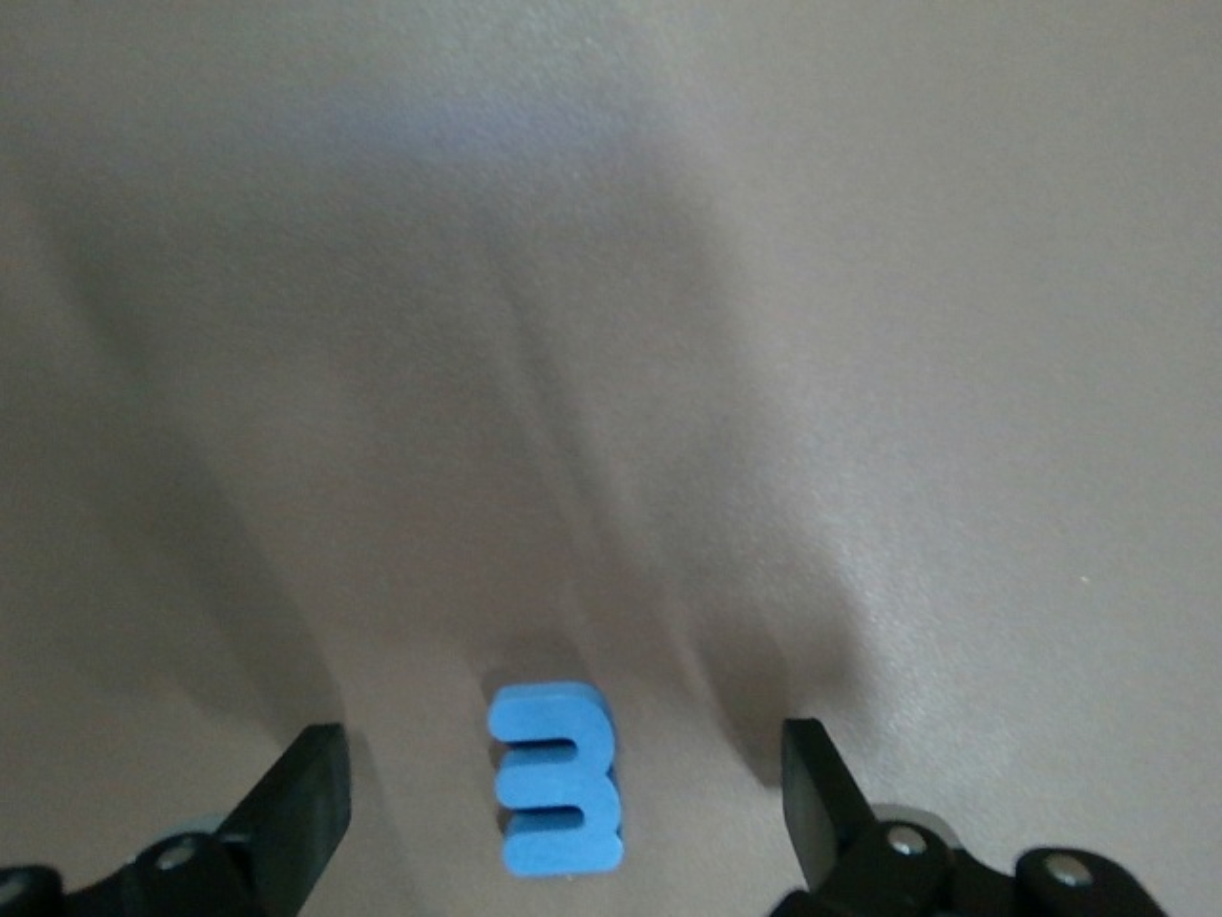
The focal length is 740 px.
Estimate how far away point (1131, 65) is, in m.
0.137
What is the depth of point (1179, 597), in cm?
14.5
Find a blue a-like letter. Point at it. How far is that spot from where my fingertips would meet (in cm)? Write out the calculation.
Where the fingertips would meet: pixel (566, 730), depth ≈ 16.4 cm
Blue a-like letter: pixel (554, 778), depth ≈ 14.1 cm
Forward = object depth - fingertip depth = 14.1 - 16.4 = -2.3 cm
Right of the fingertips ≈ -0.1 cm
Down from the fingertips ≈ 0.1 cm
Distance = sqrt(forward^2 + right^2 + down^2) = sqrt((-2.3)^2 + (-0.1)^2 + 0.1^2) = 2.3 cm
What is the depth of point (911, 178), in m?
0.139
